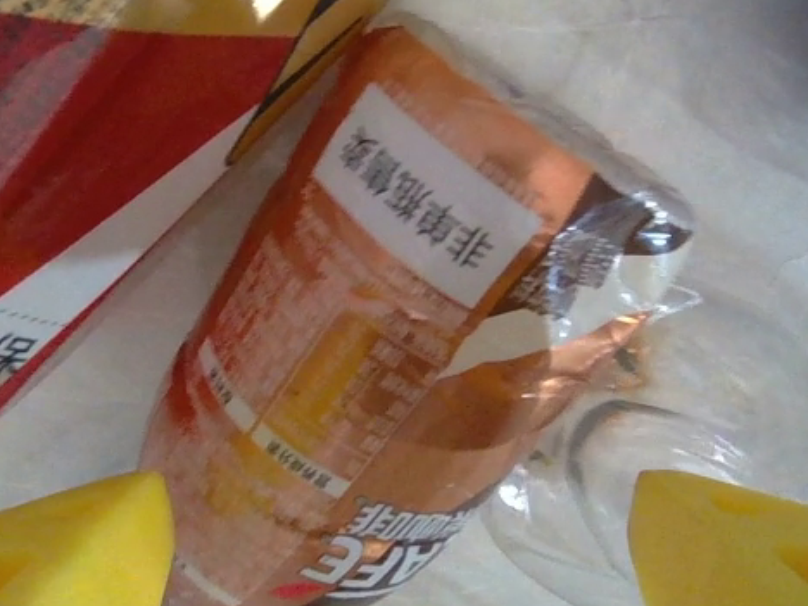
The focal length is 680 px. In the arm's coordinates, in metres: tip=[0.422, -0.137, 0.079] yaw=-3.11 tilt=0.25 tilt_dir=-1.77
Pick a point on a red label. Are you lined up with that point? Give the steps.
Red label: at (59, 95)
Going straight down, the gripper lands at: (399, 507)
Offset right in the picture ~ -0.036 m
Offset up in the picture ~ 0.055 m
Picture right, in the arm's axes = (cos(yaw), sin(yaw)) = (cos(-3.11), sin(-3.11)) = (-1.000, -0.032)
Picture up, in the arm's axes = (-sin(yaw), cos(yaw)) = (0.032, -1.000)
Move = offset right * picture right + offset up * picture up = -0.036 * (-1.000, -0.032) + 0.055 * (0.032, -1.000) = (0.038, -0.054) m
Target = tip + move = (0.422, -0.137) + (0.038, -0.054) = (0.460, -0.191) m
Length of the move = sqrt(0.038**2 + (-0.054)**2) = 0.066 m
Lined up (within 0.02 m)? 0.066 >= 0.02, so no
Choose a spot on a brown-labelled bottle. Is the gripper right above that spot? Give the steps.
Brown-labelled bottle: at (370, 389)
Going straight down, the gripper lands at: (399, 507)
Offset right in the picture ~ -0.004 m
Offset up in the picture ~ 0.019 m
Picture right, in the arm's axes = (cos(yaw), sin(yaw)) = (cos(-3.11), sin(-3.11)) = (-1.000, -0.032)
Picture up, in the arm's axes = (-sin(yaw), cos(yaw)) = (0.032, -1.000)
Move = offset right * picture right + offset up * picture up = -0.004 * (-1.000, -0.032) + 0.019 * (0.032, -1.000) = (0.005, -0.019) m
Target = tip + move = (0.422, -0.137) + (0.005, -0.019) = (0.427, -0.156) m
Length of the move = sqrt(0.005**2 + (-0.019)**2) = 0.01965 m
Lined up (within 0.02 m)? 0.01965 < 0.02, so yes
